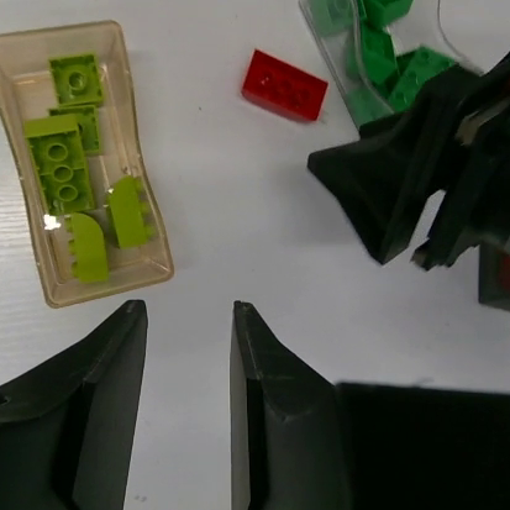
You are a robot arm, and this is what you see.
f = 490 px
The real width of the green brick seen at [53, 136] is roughly 31 mm.
The object referred to as the green brick seen at [53, 136] is roughly 66 mm long.
The amber tinted plastic bin seen at [17, 56] is at a depth of 295 mm.
